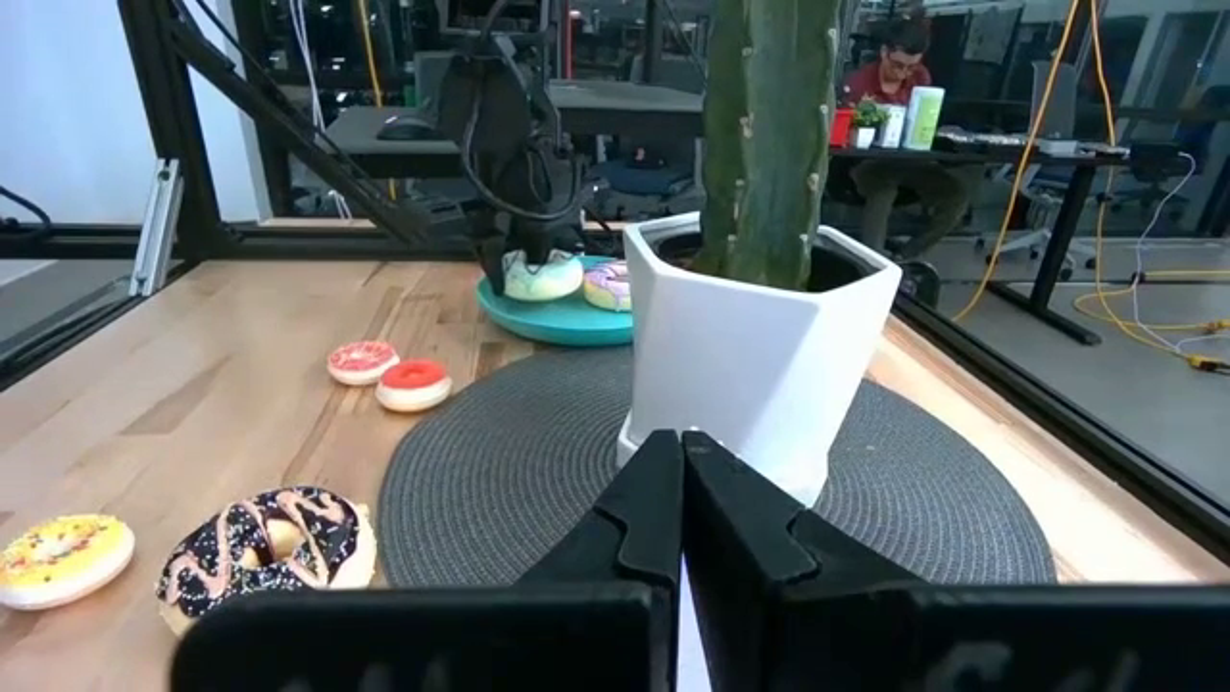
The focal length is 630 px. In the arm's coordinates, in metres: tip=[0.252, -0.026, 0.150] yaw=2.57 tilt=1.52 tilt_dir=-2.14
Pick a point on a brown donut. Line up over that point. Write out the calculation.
Brown donut: at (296, 544)
Where the gripper would land: below the image
Offset right in the image ≈ -0.152 m
Offset up in the image ≈ 0.128 m
Image right, in the arm's axes = (cos(yaw), sin(yaw)) = (cos(2.57), sin(2.57)) = (-0.841, 0.541)
Image up, in the arm's axes = (-sin(yaw), cos(yaw)) = (-0.541, -0.841)
Move = offset right × image right + offset up × image up = -0.152 × (-0.841, 0.541) + 0.128 × (-0.541, -0.841) = (0.059, -0.190) m
Target = tip + move = (0.252, -0.026) + (0.059, -0.190) = (0.311, -0.216) m
Length of the move = √(0.059² + (-0.190)²) = 0.199 m
Already lined up (within 0.02 m)? 0.199 ≥ 0.02, so no
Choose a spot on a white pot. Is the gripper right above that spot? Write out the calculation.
White pot: at (750, 352)
Where the gripper would land: below the image
Offset right in the image ≈ 0.052 m
Offset up in the image ≈ 0.175 m
Image right, in the arm's axes = (cos(yaw), sin(yaw)) = (cos(2.57), sin(2.57)) = (-0.841, 0.541)
Image up, in the arm's axes = (-sin(yaw), cos(yaw)) = (-0.541, -0.841)
Move = offset right × image right + offset up × image up = 0.052 × (-0.841, 0.541) + 0.175 × (-0.541, -0.841) = (-0.138, -0.119) m
Target = tip + move = (0.252, -0.026) + (-0.138, -0.119) = (0.114, -0.145) m
Length of the move = √((-0.138)² + (-0.119)²) = 0.182 m
Lined up (within 0.02 m)? 0.182 ≥ 0.02, so no
